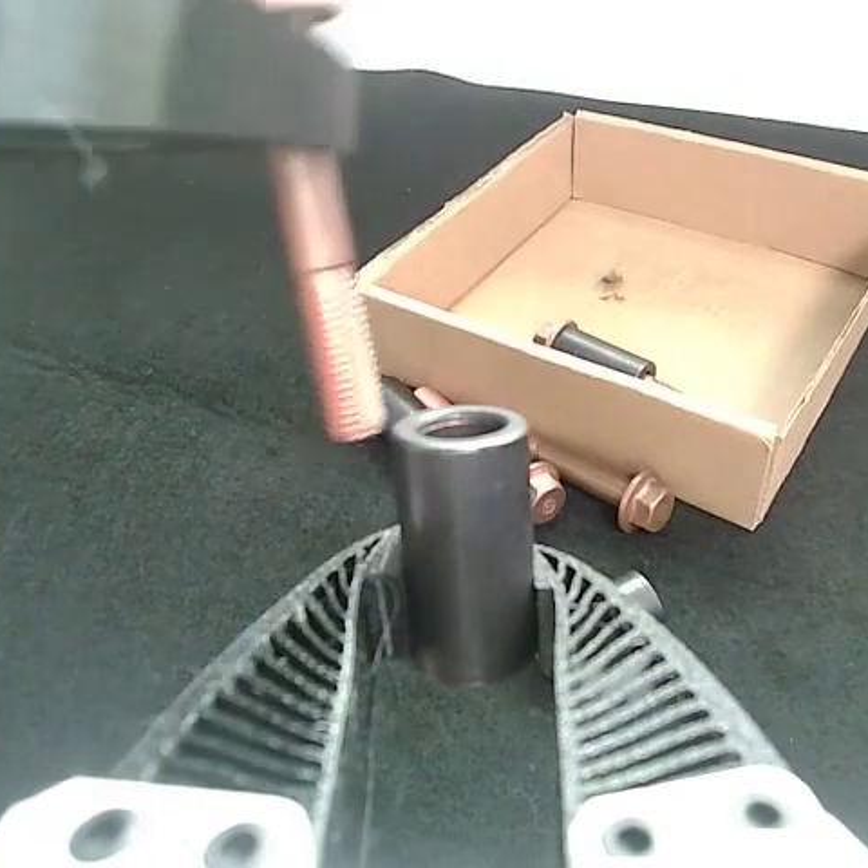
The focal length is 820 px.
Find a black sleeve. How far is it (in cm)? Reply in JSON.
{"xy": [463, 525], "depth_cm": 11.0}
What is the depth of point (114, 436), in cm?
32.1
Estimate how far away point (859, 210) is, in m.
0.336
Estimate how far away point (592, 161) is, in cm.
38.8
